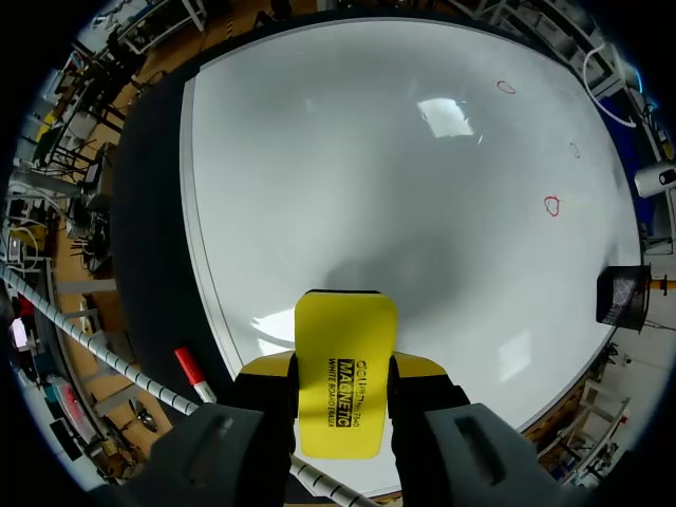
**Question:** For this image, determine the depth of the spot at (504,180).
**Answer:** The depth is 15.7 centimetres.

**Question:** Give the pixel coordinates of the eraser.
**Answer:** (344,370)

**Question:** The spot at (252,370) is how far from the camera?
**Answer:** I'd say 7.8 centimetres.

